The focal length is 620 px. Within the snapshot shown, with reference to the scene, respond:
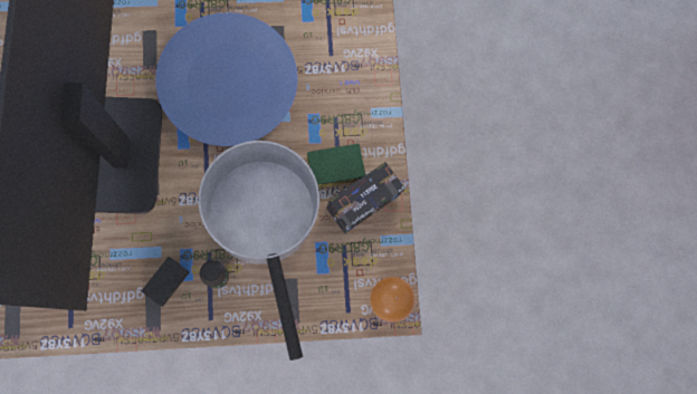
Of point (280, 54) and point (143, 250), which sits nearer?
point (143, 250)

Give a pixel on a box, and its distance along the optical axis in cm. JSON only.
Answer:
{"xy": [364, 198], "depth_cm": 107.1}

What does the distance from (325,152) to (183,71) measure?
1.029 ft

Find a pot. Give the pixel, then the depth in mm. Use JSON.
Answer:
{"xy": [261, 213], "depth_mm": 1118}

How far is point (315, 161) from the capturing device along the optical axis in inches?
44.04

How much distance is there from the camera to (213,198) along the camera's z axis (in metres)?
1.11

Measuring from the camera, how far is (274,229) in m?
1.11

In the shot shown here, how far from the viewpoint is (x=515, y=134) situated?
2.10 m

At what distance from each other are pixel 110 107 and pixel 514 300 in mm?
1389

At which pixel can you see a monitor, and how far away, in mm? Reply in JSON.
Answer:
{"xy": [59, 136], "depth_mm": 837}

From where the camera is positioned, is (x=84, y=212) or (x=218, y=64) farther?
(x=218, y=64)

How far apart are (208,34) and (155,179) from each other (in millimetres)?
299

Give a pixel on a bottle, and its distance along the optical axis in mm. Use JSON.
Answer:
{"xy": [213, 274], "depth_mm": 995}

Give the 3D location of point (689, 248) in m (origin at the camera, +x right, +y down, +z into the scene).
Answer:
(1.106, 0.169, 2.081)

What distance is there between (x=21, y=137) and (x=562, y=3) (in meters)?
1.98

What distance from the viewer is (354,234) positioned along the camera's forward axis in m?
1.13

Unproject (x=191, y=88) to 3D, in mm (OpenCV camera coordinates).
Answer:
(-297, -205, 1153)

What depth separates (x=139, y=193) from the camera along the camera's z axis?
43.16 inches

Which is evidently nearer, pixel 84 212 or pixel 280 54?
pixel 84 212

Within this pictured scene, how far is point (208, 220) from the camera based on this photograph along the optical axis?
1.06m

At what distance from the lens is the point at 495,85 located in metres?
2.13
